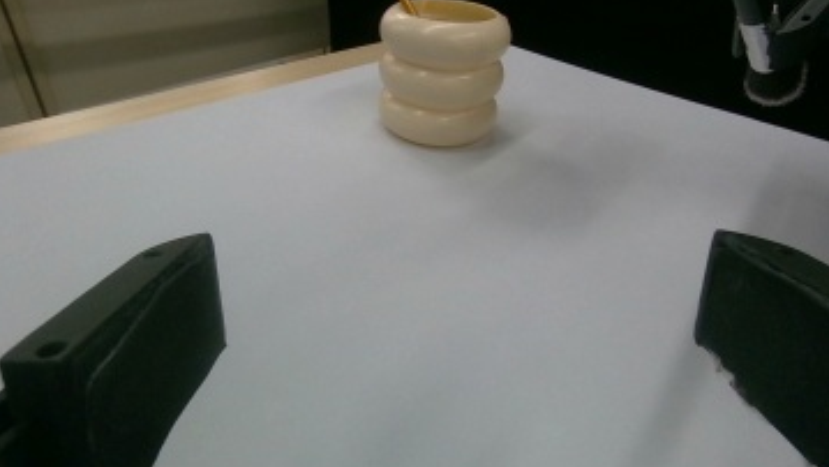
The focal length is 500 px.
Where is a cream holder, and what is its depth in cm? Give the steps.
Pixel: (439, 68)
Endpoints: (379, 68), (501, 75)
Span in the image = √((501 − 379)² + (75 − 68)²) = 122 px
Actual span ≈ 9.7 cm
Distance = focal length × actual span / span in the image = 500 × 9.7 / 122 = 39.8 cm
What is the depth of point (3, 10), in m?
1.17
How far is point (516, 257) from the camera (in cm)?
30.4
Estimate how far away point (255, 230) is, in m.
0.31
